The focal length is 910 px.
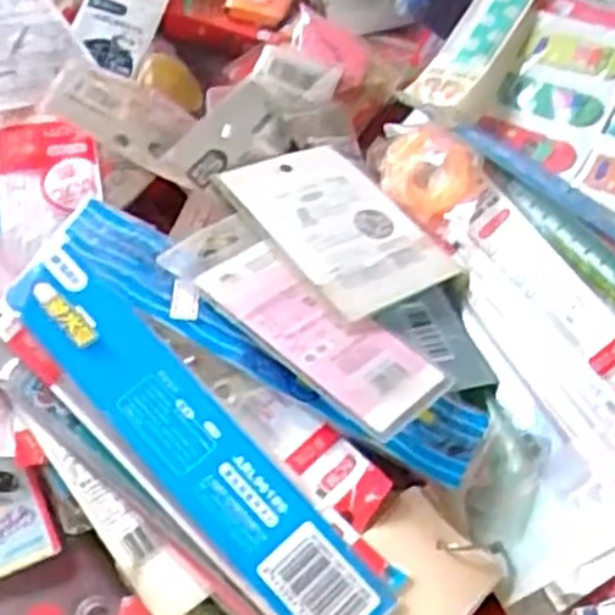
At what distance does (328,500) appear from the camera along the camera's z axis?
1.329 ft

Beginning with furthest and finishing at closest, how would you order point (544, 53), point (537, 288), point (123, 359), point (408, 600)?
point (544, 53), point (537, 288), point (123, 359), point (408, 600)

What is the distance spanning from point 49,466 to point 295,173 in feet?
0.680

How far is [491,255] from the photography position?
1.570 feet

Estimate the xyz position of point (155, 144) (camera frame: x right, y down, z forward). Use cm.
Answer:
(-8.3, -8.9, 49.8)

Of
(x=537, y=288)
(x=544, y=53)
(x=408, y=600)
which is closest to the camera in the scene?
(x=408, y=600)

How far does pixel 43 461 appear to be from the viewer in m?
0.409

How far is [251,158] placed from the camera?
0.510m

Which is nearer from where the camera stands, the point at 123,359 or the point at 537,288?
the point at 123,359

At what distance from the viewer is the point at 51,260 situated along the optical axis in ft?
1.436

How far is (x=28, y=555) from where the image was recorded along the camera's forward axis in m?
0.407

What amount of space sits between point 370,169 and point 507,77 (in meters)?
0.105

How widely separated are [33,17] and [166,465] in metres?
0.303

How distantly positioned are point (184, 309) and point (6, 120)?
156mm

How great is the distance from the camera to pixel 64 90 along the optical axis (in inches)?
19.76

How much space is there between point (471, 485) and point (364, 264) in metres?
0.125

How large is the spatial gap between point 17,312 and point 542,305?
25.6 centimetres

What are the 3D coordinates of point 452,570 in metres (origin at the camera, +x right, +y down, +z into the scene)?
(0.062, 0.112, 0.385)

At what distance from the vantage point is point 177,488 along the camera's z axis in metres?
0.393

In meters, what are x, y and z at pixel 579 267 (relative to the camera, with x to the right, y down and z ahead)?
(0.140, -0.020, 0.464)

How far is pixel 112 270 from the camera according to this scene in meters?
0.448

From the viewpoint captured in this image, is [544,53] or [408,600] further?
[544,53]
